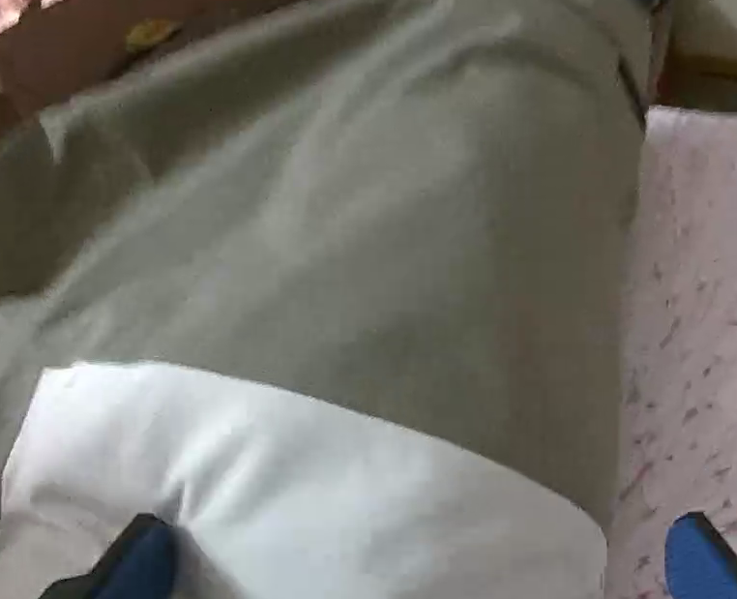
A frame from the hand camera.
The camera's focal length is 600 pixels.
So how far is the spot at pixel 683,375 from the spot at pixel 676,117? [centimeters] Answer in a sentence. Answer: Measured point to point, the spot at pixel 683,375 and the spot at pixel 676,117 are 21.6 cm apart.
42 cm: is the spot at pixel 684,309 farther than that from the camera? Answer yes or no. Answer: No.
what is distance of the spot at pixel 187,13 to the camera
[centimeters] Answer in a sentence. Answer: The distance between the lens and the spot at pixel 187,13 is 269.7 cm.
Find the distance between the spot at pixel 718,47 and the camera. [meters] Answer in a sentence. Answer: Measured from the camera, the spot at pixel 718,47 is 1.963 m away.
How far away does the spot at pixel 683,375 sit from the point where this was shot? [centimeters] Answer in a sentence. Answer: The spot at pixel 683,375 has a depth from the camera of 18.1 cm.
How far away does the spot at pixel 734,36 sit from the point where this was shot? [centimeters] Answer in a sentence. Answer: In camera coordinates, the spot at pixel 734,36 has a depth of 189.3 cm.
